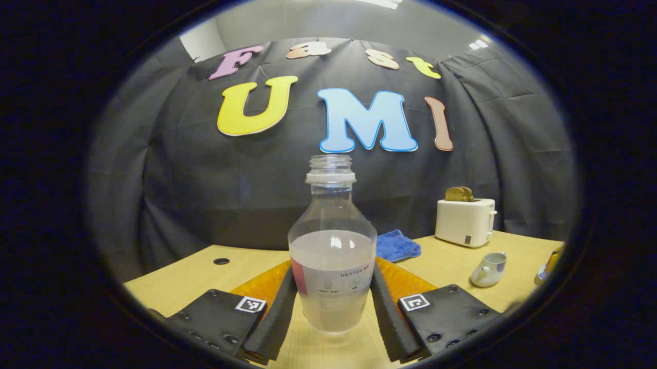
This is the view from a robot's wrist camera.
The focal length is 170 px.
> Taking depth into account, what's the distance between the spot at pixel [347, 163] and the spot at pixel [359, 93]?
Approx. 0.643 m.
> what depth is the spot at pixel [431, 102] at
Approx. 0.588 m.
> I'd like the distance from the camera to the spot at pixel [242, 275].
Approx. 0.341 m.
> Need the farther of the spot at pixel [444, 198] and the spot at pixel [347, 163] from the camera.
The spot at pixel [444, 198].
